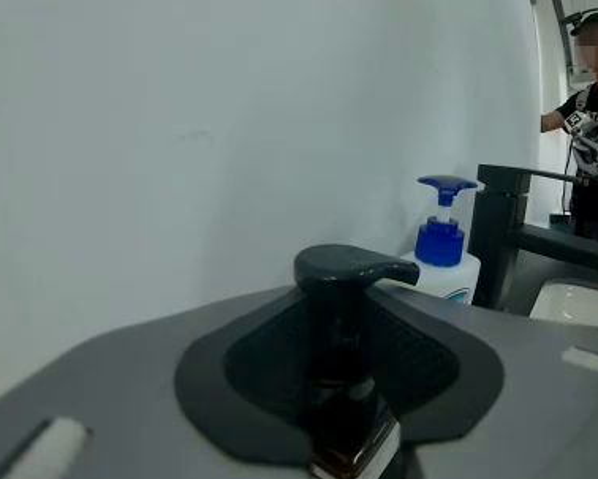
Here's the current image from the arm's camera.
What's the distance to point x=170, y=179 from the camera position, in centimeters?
About 10.2 cm from the camera.
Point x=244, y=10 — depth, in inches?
Somewhere near 3.3 in.
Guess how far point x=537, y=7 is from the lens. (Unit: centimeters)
Around 74.2 cm.
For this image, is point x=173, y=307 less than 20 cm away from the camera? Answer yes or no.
Yes.
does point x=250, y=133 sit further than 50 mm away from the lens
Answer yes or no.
Yes.
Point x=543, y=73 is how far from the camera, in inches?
It's 39.3 in away.
